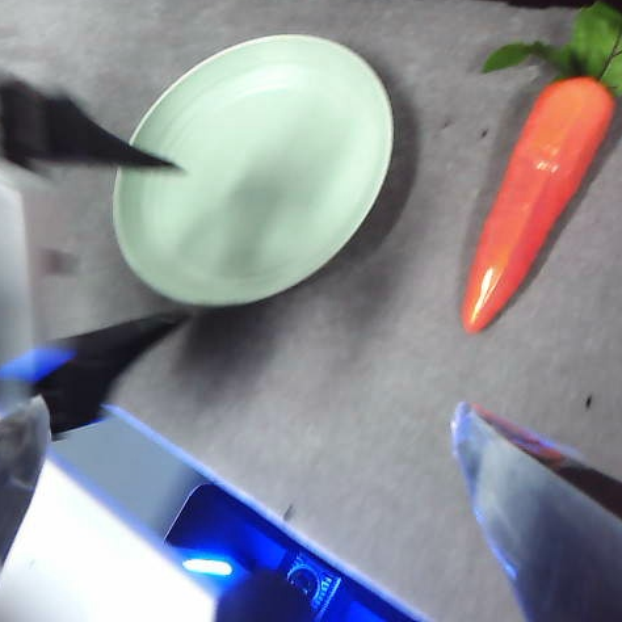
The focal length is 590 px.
[INFO] the green plate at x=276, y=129 in-plane gripper correction: Right by 15 millimeters, then up by 37 millimeters.
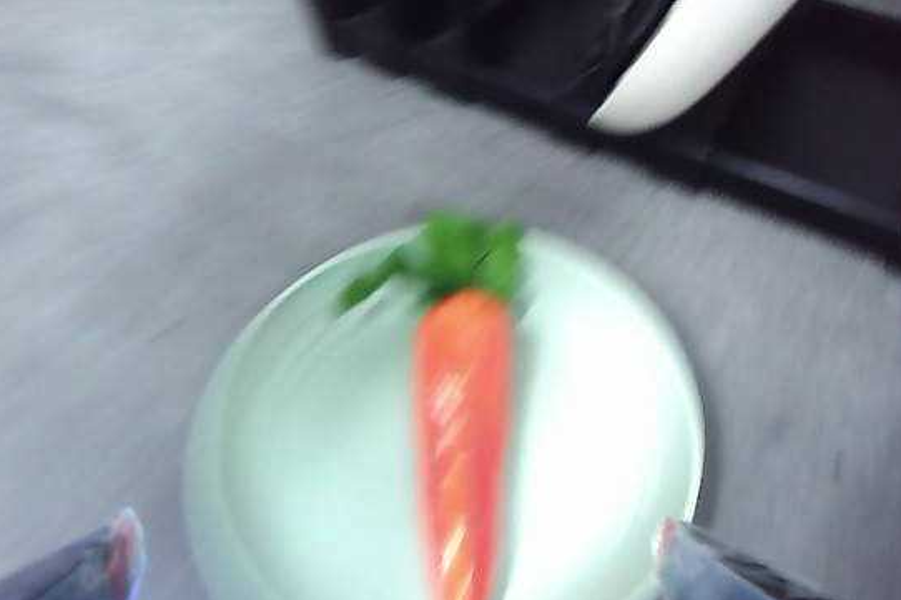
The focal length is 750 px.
[INFO] the carrot at x=462, y=258 in-plane gripper correction: Right by 25 millimeters, then up by 11 millimeters.
